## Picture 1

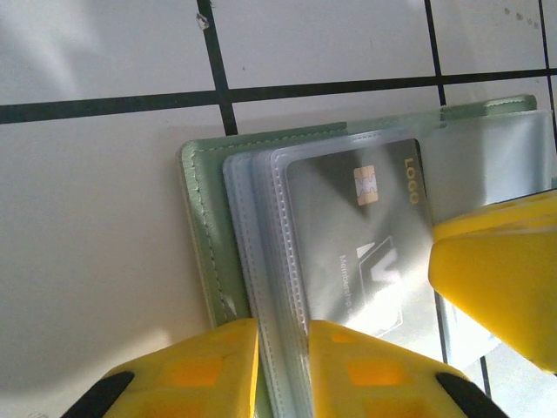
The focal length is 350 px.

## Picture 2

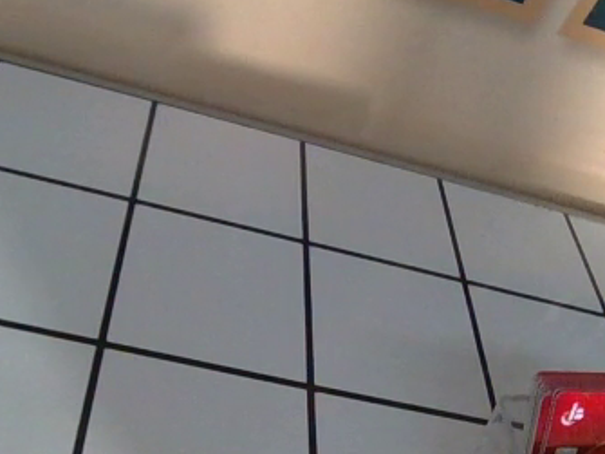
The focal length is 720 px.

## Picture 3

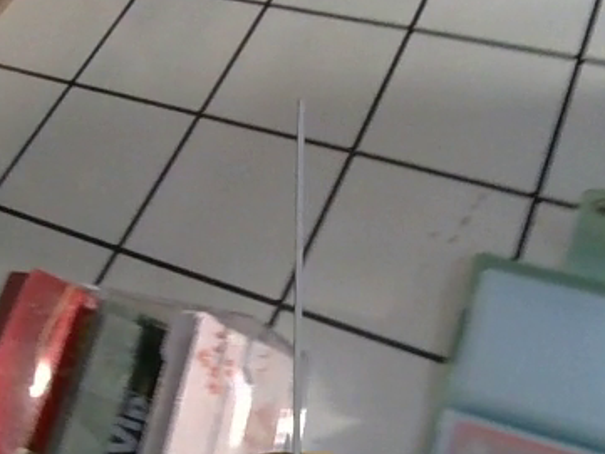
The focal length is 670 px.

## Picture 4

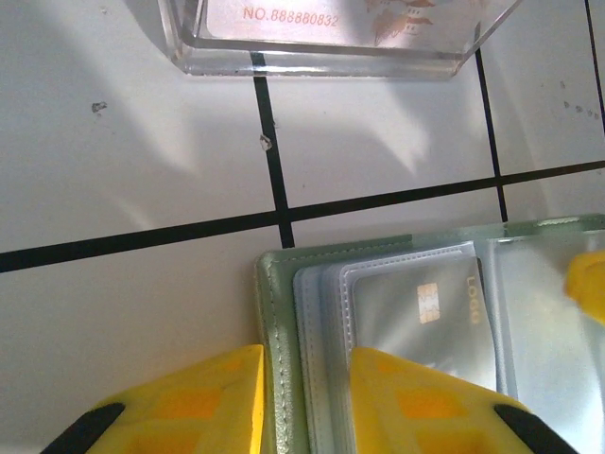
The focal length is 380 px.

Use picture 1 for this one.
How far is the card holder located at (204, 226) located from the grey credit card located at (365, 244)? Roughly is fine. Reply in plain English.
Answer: Straight-line distance, the card holder located at (204, 226) to the grey credit card located at (365, 244): 5cm.
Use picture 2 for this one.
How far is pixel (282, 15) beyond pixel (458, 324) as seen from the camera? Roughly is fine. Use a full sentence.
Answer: Pixel (282, 15) is more remote from the camera than pixel (458, 324) by 7cm.
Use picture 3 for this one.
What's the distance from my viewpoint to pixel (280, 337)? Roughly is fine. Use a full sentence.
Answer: The range from the camera to pixel (280, 337) is 32cm.
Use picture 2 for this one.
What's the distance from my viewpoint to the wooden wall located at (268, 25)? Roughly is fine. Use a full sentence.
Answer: The z-distance from the camera to the wooden wall located at (268, 25) is 47cm.
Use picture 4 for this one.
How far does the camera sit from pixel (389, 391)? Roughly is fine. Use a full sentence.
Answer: The distance between the lens and pixel (389, 391) is 7cm.
